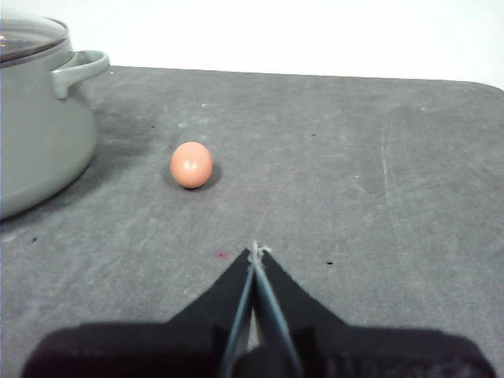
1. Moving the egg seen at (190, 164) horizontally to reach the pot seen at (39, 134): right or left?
Left.
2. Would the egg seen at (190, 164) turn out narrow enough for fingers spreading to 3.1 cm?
Nope.
